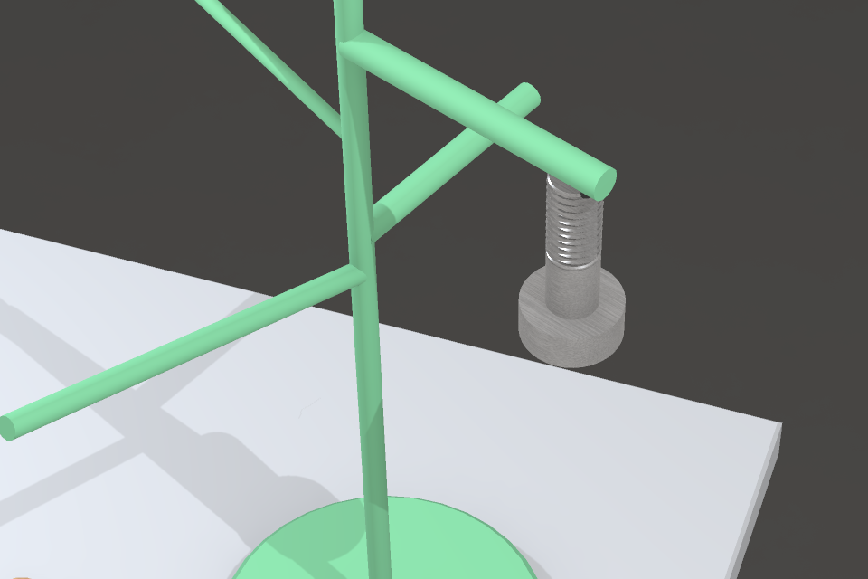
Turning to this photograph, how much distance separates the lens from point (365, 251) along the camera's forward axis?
100.5cm

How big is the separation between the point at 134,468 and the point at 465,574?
0.178 m

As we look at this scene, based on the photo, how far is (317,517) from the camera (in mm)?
1229

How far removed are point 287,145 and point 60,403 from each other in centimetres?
159.0

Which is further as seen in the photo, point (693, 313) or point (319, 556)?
point (693, 313)

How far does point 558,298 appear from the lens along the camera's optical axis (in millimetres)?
929

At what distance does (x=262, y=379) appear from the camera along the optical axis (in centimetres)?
131.0

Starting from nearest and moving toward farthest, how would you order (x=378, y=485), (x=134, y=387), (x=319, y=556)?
(x=378, y=485), (x=319, y=556), (x=134, y=387)

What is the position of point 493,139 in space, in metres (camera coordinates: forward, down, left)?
(0.898, -0.051, -0.020)

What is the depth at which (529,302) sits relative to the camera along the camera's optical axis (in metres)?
0.941

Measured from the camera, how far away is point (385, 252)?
2380mm

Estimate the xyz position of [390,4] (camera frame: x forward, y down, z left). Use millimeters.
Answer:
(2611, -281, 43)

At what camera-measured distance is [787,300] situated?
7.649 feet

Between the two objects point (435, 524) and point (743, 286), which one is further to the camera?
point (743, 286)

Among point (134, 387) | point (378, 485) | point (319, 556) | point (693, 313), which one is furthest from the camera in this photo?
point (693, 313)

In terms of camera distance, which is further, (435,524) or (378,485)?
(435,524)

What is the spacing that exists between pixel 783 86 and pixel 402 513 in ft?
4.486

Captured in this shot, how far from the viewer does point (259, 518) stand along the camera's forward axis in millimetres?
1251

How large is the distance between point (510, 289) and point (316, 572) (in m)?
1.152

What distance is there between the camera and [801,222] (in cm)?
239.7

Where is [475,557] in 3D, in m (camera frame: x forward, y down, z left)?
(1.212, 0.123, -0.019)

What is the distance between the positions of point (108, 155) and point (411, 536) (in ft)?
4.289

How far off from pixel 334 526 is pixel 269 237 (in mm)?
1185
